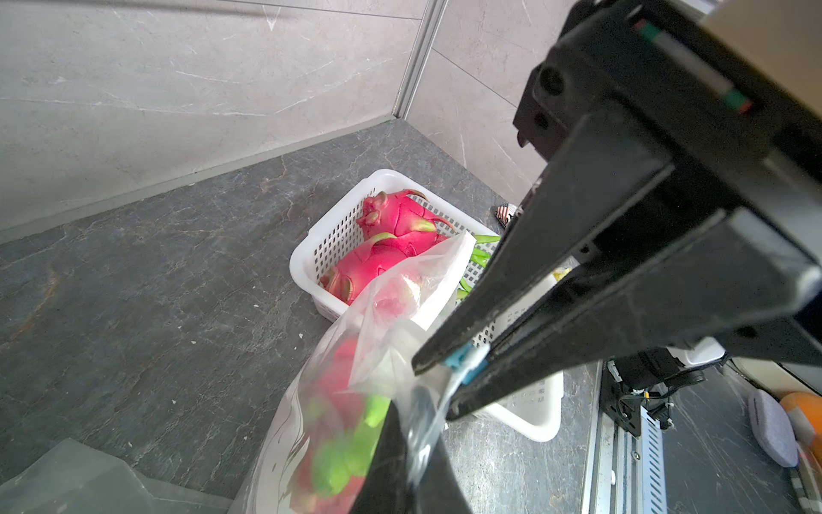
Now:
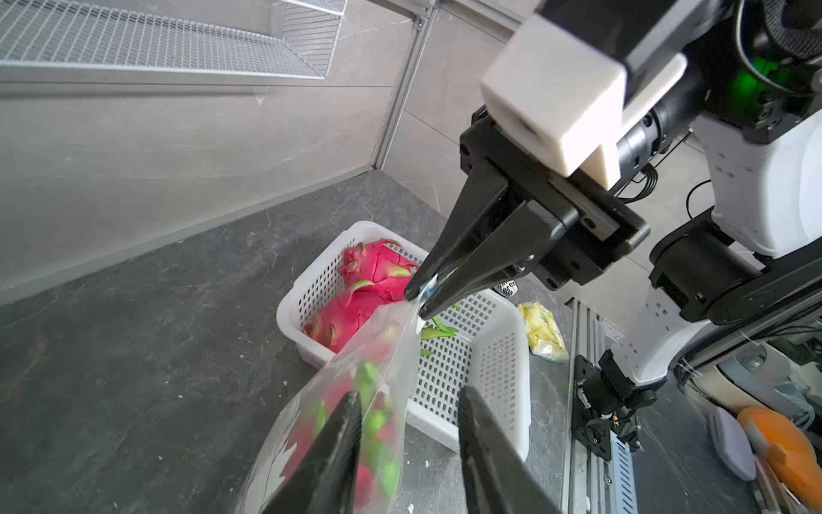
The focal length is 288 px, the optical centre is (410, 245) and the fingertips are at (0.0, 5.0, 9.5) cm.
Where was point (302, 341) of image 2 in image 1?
[318, 294]
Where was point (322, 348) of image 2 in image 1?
[339, 303]
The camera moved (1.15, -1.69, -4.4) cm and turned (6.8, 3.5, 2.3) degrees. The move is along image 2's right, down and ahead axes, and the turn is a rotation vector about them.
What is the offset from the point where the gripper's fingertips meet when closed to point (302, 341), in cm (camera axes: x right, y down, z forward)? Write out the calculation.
Match in image 1: (318, 294)
Lens distortion: small
Without the rotation = (318, 294) rotated by (-6.8, -3.5, -2.3) degrees = (298, 336)
Parallax in y = 336 - 341 = -5 px, too small to triangulate
Depth ≈ 32.9 cm
Right of the camera ≈ -12.3 cm
Down from the camera ≈ 10.3 cm
Offset = (right, down, depth) - fingertips = (-12.3, 10.3, 32.9) - (0.0, 5.0, 9.5) = (-12.3, 5.3, 23.4) cm
Would closing now pinch that exact spot? no
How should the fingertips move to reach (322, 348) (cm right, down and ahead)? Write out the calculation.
Match in image 1: (339, 303)
Lens distortion: small
Without the rotation = (339, 303) rotated by (-6.8, -3.5, -2.3) degrees = (321, 344)
Parallax in y = 344 - 348 = -4 px, too small to triangulate
Depth ≈ 33.3 cm
Right of the camera ≈ -10.1 cm
Down from the camera ≈ 11.2 cm
Offset = (right, down, depth) - fingertips = (-10.1, 11.2, 33.3) - (0.0, 5.0, 9.5) = (-10.1, 6.2, 23.8) cm
Would closing now pinch that exact spot? no
